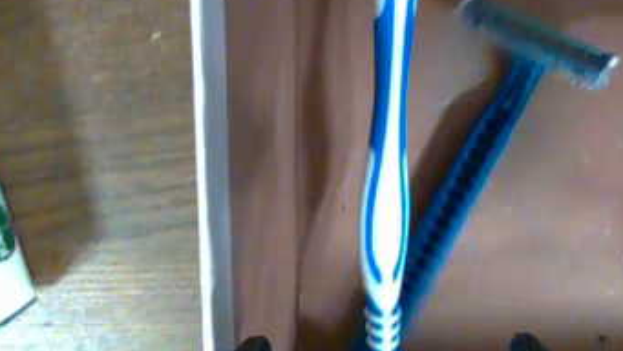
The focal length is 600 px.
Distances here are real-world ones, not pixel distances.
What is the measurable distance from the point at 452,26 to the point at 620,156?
6.4 centimetres

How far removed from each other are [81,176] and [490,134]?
0.123 metres

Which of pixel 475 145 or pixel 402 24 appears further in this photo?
pixel 475 145

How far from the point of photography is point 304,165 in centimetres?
18.0

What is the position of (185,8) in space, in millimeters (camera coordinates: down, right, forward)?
(-48, -35, 175)

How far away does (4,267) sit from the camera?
17.9cm

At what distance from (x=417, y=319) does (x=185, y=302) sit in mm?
73

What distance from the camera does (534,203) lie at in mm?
173

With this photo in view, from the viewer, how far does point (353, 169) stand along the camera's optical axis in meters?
0.179

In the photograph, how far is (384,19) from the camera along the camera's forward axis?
0.444ft

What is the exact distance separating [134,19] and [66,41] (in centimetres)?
2.1

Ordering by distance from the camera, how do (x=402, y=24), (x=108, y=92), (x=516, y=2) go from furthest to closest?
(x=108, y=92), (x=516, y=2), (x=402, y=24)

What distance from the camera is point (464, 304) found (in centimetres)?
18.2

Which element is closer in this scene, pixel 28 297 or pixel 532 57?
pixel 532 57

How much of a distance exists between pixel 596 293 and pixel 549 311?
0.052 ft

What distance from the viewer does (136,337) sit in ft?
0.649

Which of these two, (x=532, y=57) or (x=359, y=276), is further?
(x=359, y=276)

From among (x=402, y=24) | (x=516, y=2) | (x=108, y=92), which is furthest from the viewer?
(x=108, y=92)

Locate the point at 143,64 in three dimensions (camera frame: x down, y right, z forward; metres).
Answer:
(-0.032, -0.048, 0.179)

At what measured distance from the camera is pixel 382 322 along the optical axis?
5.90 inches

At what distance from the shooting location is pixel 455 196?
175 mm

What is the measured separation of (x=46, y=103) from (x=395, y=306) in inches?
4.63

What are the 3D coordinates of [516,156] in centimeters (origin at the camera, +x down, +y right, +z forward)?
(-0.6, 6.1, 17.0)
